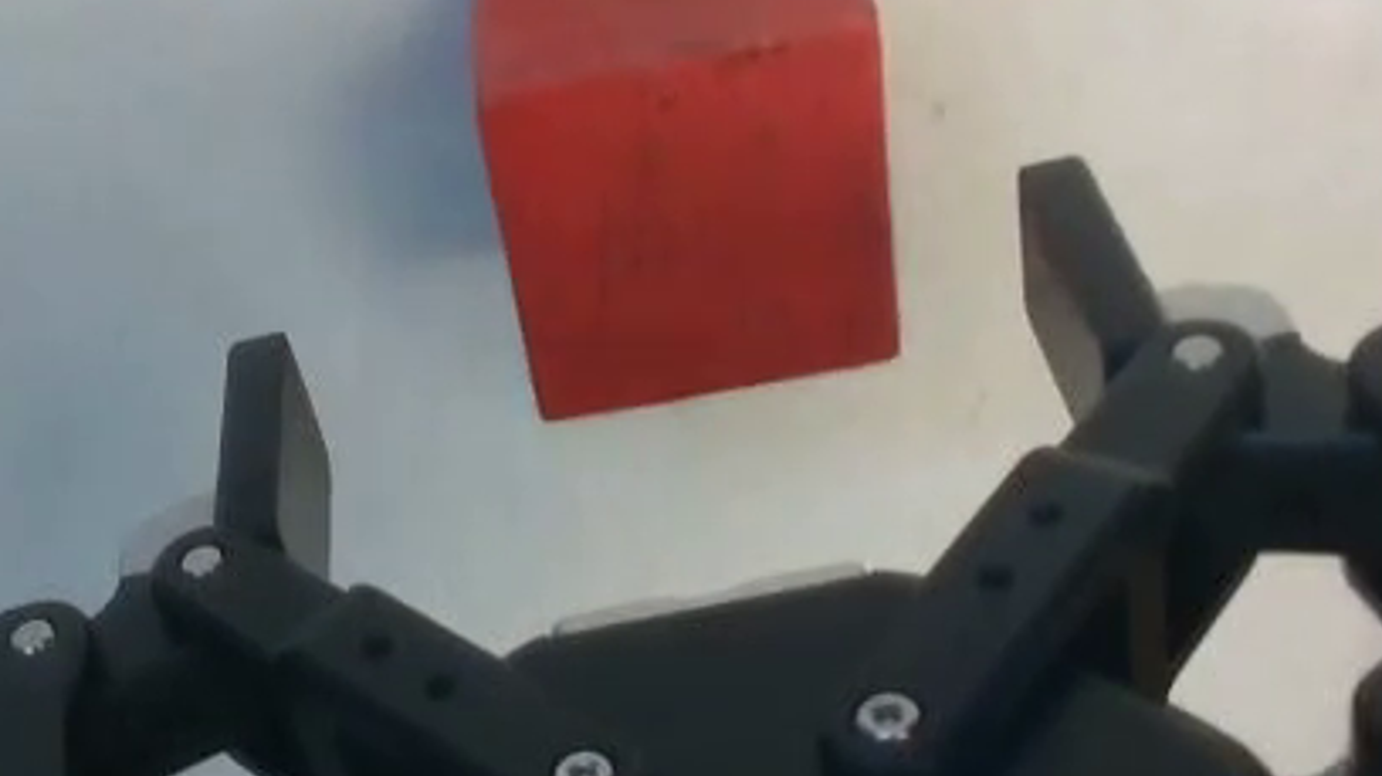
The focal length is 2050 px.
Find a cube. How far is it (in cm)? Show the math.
Position in the image: (682, 133)
Opposite edges: (487, 180), (884, 107)
Size in the image = sqrt((884 - 487)^2 + (180 - 107)^2) = 404 px
Actual size ≈ 4.8 cm
Distance from the camera = focal length * actual size / size in the image = 2050 * 4.8 / 404 = 24.4 cm
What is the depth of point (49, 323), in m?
0.331
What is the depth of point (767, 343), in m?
0.270
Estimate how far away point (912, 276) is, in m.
0.320
